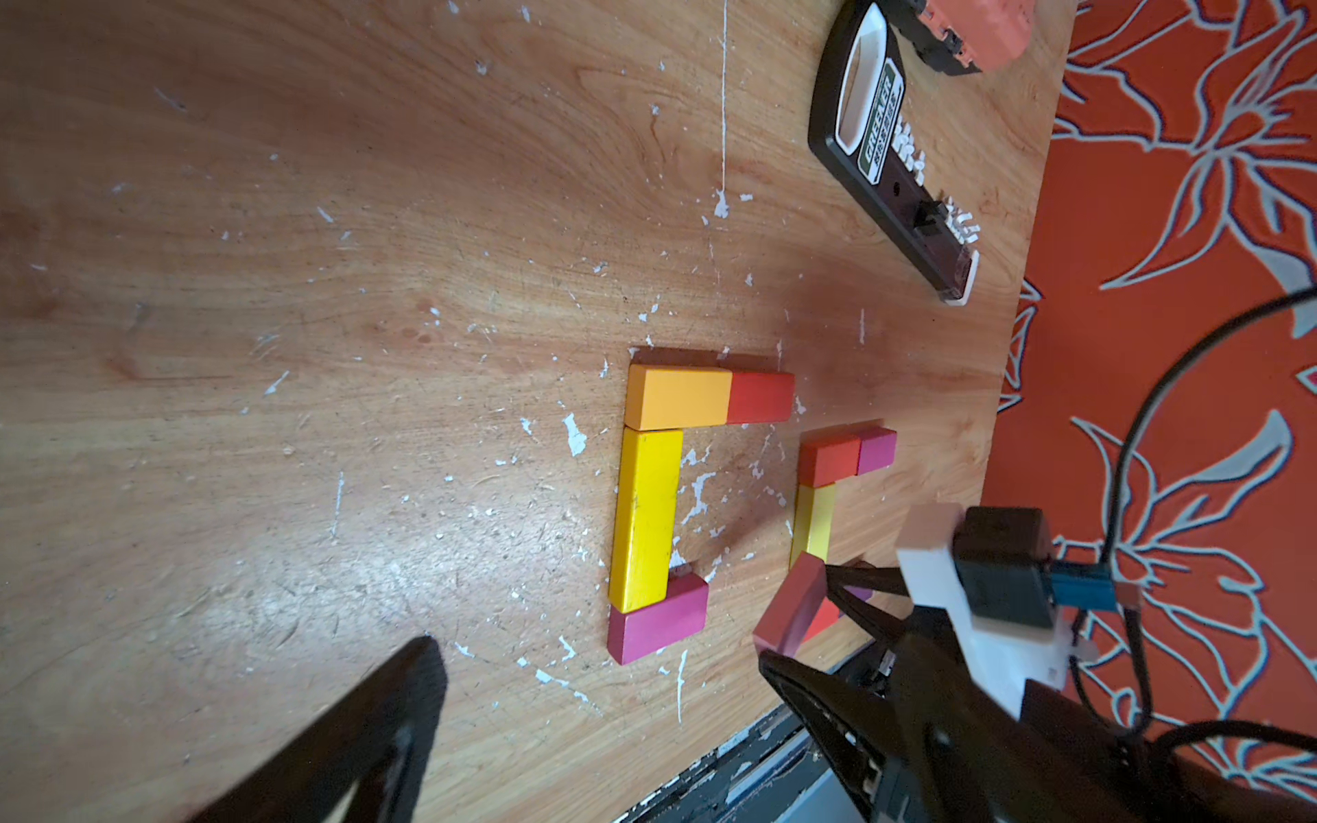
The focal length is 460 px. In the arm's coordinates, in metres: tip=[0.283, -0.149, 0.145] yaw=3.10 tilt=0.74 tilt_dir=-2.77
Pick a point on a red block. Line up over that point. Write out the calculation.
Red block: pixel (761, 389)
Going straight down, the gripper lands at: (469, 479)
Gap right in the picture ~ 0.164 m
Gap up in the picture ~ 0.019 m
Picture right, in the arm's axes = (cos(yaw), sin(yaw)) = (cos(3.10), sin(3.10)) = (-0.999, 0.042)
Picture up, in the arm's axes = (-sin(yaw), cos(yaw)) = (-0.042, -0.999)
Move = gap right * picture right + gap up * picture up = 0.164 * (-0.999, 0.042) + 0.019 * (-0.042, -0.999) = (-0.165, -0.012) m
Target = tip + move = (0.283, -0.149) + (-0.165, -0.012) = (0.118, -0.161) m
Distance to move = sqrt((-0.165)**2 + (-0.012)**2) = 0.165 m
Already lined up (within 0.02 m)? 0.165 >= 0.02, so no
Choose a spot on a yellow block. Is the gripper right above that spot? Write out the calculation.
Yellow block: pixel (651, 450)
Going straight down, the gripper lands at: (469, 479)
Gap right in the picture ~ 0.084 m
Gap up in the picture ~ -0.002 m
Picture right, in the arm's axes = (cos(yaw), sin(yaw)) = (cos(3.10), sin(3.10)) = (-0.999, 0.042)
Picture up, in the arm's axes = (-sin(yaw), cos(yaw)) = (-0.042, -0.999)
Move = gap right * picture right + gap up * picture up = 0.084 * (-0.999, 0.042) + (-0.002) * (-0.042, -0.999) = (-0.084, 0.006) m
Target = tip + move = (0.283, -0.149) + (-0.084, 0.006) = (0.199, -0.143) m
Distance to move = sqrt((-0.084)**2 + 0.006**2) = 0.084 m
Lined up (within 0.02 m)? 0.084 >= 0.02, so no
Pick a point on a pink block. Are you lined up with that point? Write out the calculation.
Pink block: pixel (660, 624)
Going straight down, the gripper lands at: (469, 479)
Gap right in the picture ~ 0.090 m
Gap up in the picture ~ -0.098 m
Picture right, in the arm's axes = (cos(yaw), sin(yaw)) = (cos(3.10), sin(3.10)) = (-0.999, 0.042)
Picture up, in the arm's axes = (-sin(yaw), cos(yaw)) = (-0.042, -0.999)
Move = gap right * picture right + gap up * picture up = 0.090 * (-0.999, 0.042) + (-0.098) * (-0.042, -0.999) = (-0.086, 0.102) m
Target = tip + move = (0.283, -0.149) + (-0.086, 0.102) = (0.197, -0.047) m
Distance to move = sqrt((-0.086)**2 + 0.102**2) = 0.133 m
Lined up (within 0.02 m)? 0.133 >= 0.02, so no
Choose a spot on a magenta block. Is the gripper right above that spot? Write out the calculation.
Magenta block: pixel (880, 438)
Going straight down, the gripper lands at: (469, 479)
Gap right in the picture ~ 0.318 m
Gap up in the picture ~ -0.038 m (measured parallel to the ground, though from here the point appears above the landing spot)
Picture right, in the arm's axes = (cos(yaw), sin(yaw)) = (cos(3.10), sin(3.10)) = (-0.999, 0.042)
Picture up, in the arm's axes = (-sin(yaw), cos(yaw)) = (-0.042, -0.999)
Move = gap right * picture right + gap up * picture up = 0.318 * (-0.999, 0.042) + (-0.038) * (-0.042, -0.999) = (-0.316, 0.051) m
Target = tip + move = (0.283, -0.149) + (-0.316, 0.051) = (-0.033, -0.098) m
Distance to move = sqrt((-0.316)**2 + 0.051**2) = 0.320 m
Lined up (within 0.02 m)? 0.320 >= 0.02, so no
